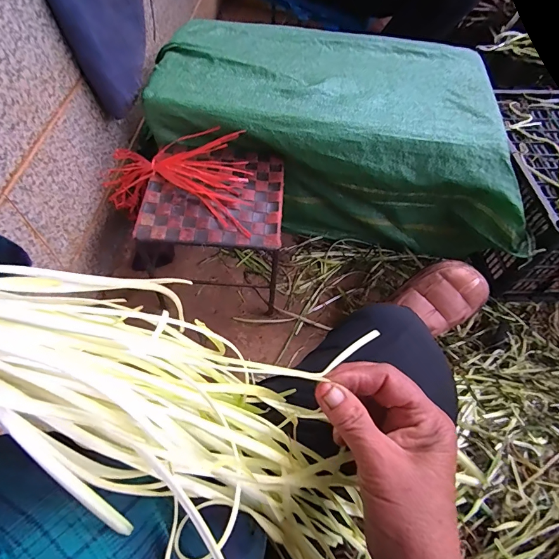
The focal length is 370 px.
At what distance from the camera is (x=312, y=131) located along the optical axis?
639 mm

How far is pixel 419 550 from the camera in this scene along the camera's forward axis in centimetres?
19.4

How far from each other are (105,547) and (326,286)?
2.238 ft

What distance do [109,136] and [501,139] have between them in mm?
740

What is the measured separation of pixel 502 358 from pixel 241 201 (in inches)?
23.00

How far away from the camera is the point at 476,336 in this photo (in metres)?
0.767

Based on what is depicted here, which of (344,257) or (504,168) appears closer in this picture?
(504,168)

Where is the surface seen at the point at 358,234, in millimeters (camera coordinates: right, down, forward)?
(192, -110, 898)

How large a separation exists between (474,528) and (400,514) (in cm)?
35.1

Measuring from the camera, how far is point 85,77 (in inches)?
25.26

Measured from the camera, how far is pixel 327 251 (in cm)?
87.0

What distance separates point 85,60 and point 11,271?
1.962 ft

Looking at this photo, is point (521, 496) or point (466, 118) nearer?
point (521, 496)

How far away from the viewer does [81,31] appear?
57.9 cm

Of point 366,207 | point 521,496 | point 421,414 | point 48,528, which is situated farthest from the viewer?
point 366,207

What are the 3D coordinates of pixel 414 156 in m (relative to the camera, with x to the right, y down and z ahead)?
(0.237, -0.216, 0.648)

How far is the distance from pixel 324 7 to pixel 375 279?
803 mm

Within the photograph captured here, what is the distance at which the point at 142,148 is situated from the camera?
86.7cm

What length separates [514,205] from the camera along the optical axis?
660 millimetres

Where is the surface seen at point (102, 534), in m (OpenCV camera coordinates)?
(-0.092, 0.133, 0.193)

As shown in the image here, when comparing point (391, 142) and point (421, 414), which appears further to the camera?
point (391, 142)

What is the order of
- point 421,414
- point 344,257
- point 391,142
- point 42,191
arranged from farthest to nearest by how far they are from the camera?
point 344,257 → point 391,142 → point 42,191 → point 421,414

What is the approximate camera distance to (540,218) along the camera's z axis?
693 millimetres
